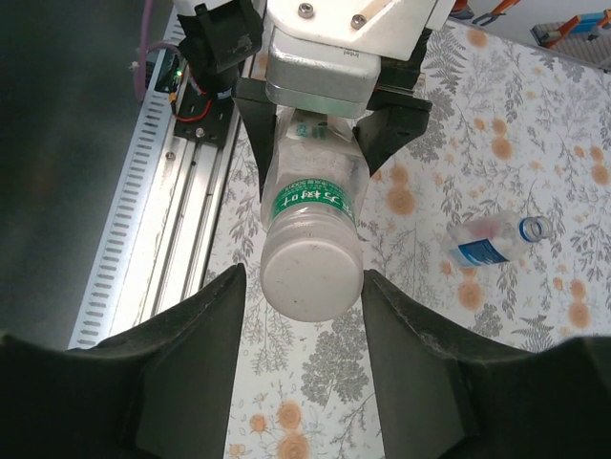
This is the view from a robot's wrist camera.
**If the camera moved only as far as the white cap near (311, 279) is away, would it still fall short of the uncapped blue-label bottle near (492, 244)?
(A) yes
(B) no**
A

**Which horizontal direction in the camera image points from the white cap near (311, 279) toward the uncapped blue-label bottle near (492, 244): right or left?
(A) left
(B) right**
B

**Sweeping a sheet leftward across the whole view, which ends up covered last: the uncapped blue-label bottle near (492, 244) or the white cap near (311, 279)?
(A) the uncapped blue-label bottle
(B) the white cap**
B

